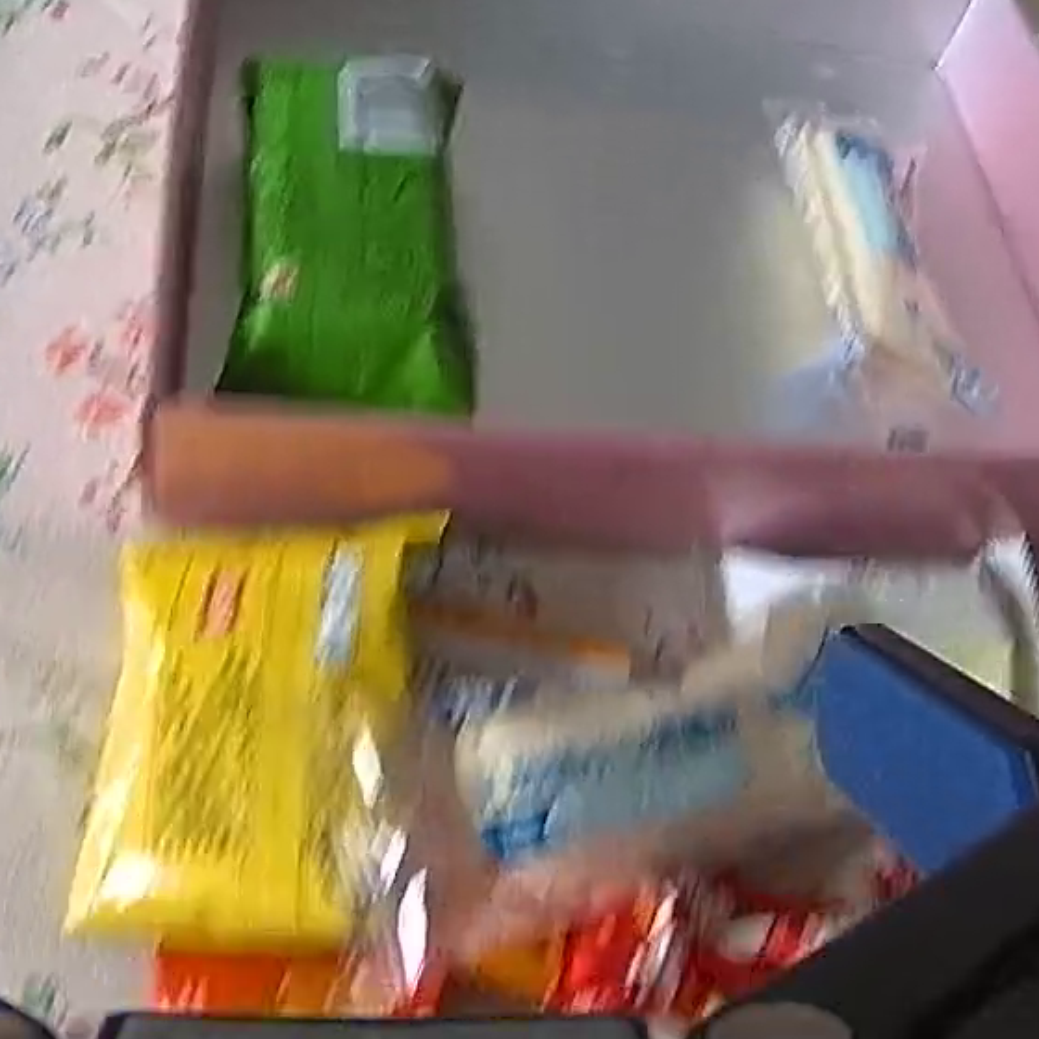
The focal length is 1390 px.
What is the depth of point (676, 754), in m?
0.23
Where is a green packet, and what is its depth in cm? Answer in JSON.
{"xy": [355, 292], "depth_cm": 27.9}
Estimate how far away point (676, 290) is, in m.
0.35
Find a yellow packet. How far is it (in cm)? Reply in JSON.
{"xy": [262, 685], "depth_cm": 23.9}
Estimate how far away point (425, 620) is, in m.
0.28
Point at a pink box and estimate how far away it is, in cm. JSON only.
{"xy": [622, 41], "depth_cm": 41.6}
